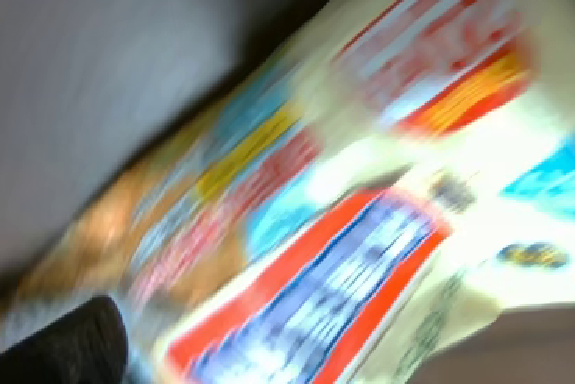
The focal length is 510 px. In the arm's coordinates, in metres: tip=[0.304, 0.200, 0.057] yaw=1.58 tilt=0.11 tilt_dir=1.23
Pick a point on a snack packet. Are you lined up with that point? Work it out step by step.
Snack packet: pixel (444, 175)
Going straight down, the gripper lands at: (345, 200)
Gap right in the image ≈ 0.025 m
Gap up in the image ≈ 0.006 m
Image right, in the arm's axes = (cos(yaw), sin(yaw)) = (cos(1.58), sin(1.58)) = (-0.009, 1.000)
Image up, in the arm's axes = (-sin(yaw), cos(yaw)) = (-1.000, -0.009)
Move = gap right × image right + gap up × image up = 0.025 × (-0.009, 1.000) + 0.006 × (-1.000, -0.009) = (-0.006, 0.025) m
New position = tip + move = (0.304, 0.200) + (-0.006, 0.025) = (0.298, 0.225) m
Length of the move = √((-0.006)² + 0.025²) = 0.026 m
Lined up (within 0.02 m)? 0.026 ≥ 0.02, so no
